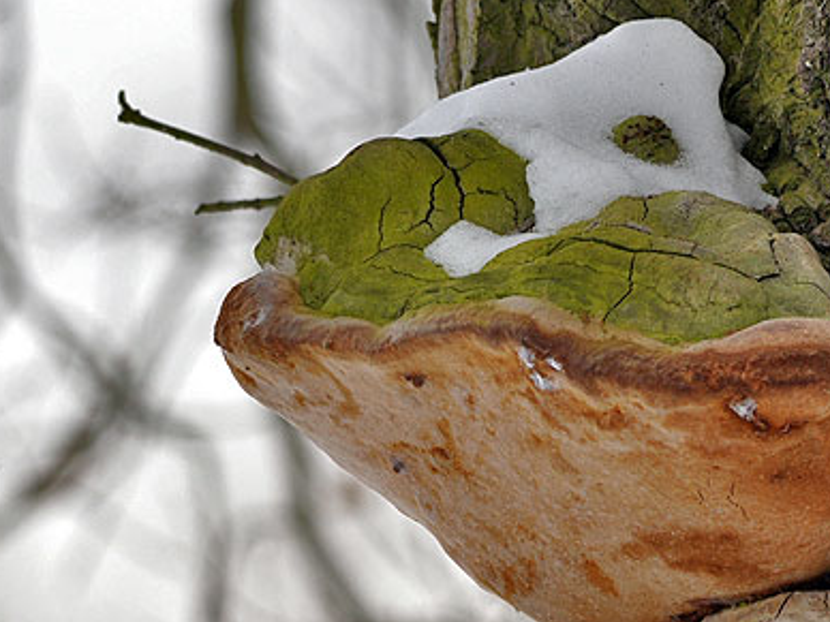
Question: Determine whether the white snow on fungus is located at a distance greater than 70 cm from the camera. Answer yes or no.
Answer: No

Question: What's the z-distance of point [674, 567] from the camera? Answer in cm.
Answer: 48.2 cm

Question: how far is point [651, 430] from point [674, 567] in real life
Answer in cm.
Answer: 4.4 cm

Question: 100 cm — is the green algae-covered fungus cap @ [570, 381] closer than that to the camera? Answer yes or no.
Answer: Yes

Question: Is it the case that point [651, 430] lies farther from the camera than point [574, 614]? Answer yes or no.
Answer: No

